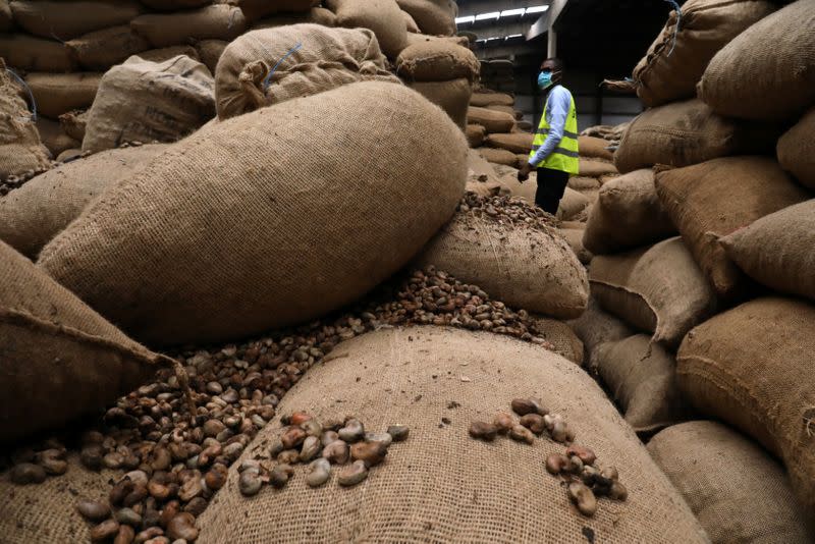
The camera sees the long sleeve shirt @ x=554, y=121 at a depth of 4.961 m.
